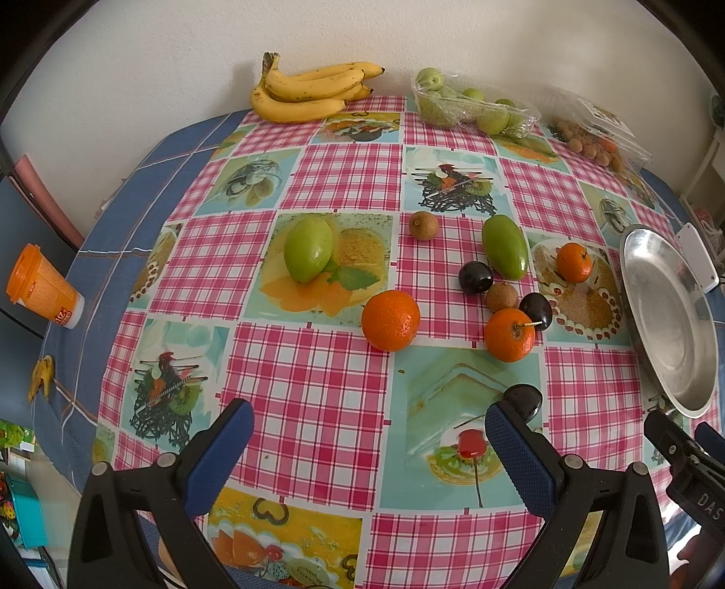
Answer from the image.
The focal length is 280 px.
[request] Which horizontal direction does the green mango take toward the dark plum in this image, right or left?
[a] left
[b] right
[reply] b
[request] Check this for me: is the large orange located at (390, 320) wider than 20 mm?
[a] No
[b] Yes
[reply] b
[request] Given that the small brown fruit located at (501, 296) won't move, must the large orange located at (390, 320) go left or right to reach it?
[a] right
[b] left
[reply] a
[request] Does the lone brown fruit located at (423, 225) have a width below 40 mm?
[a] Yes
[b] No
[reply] a
